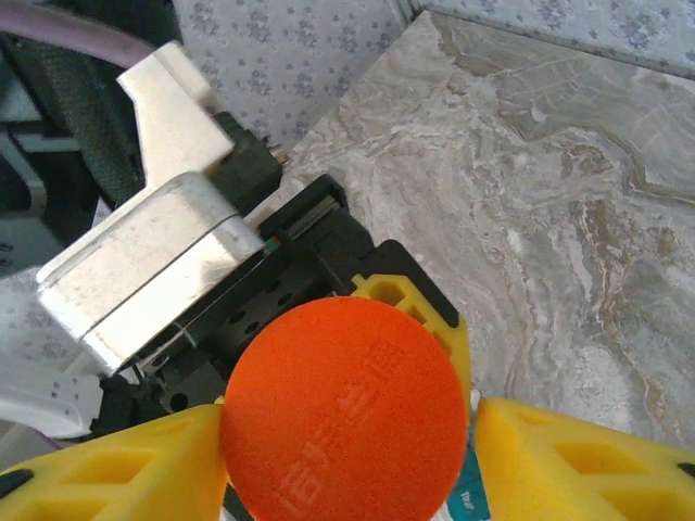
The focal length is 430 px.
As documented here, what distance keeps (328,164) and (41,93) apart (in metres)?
0.568

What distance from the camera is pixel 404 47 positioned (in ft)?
2.392

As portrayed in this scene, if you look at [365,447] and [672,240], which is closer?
[365,447]

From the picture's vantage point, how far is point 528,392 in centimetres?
40.3

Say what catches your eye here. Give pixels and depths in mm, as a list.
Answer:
- cap (345, 408): 82 mm

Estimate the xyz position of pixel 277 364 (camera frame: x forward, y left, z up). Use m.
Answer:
(0.087, 0.015, -0.021)

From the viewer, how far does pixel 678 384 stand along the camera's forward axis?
0.350m

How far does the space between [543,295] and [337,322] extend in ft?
1.317

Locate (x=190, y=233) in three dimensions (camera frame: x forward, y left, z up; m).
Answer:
(0.085, 0.032, 0.005)

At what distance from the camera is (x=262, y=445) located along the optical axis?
0.265 feet

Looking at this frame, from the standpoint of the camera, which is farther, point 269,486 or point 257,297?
point 257,297

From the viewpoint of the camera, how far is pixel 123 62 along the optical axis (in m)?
0.101

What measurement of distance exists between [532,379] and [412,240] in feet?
0.723

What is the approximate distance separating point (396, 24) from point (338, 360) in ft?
2.856

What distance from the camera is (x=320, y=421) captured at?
3.21 inches

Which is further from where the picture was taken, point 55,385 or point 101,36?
point 55,385

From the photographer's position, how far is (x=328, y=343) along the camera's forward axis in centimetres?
8.8

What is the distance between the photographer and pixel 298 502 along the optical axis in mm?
77
